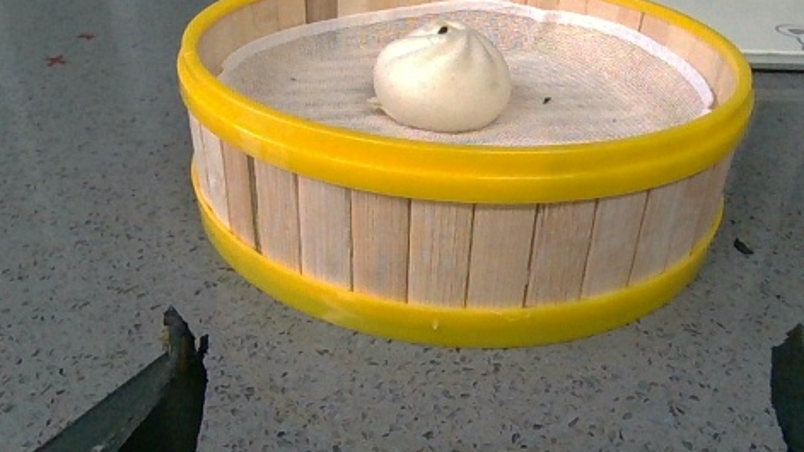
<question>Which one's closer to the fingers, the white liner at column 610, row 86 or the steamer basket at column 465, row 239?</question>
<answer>The steamer basket.</answer>
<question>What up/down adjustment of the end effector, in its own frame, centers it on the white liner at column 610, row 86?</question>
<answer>3.7 cm down.</answer>
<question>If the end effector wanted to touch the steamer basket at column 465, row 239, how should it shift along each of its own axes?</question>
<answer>0.4 cm to the right; 3.0 cm down; 8.6 cm forward.</answer>
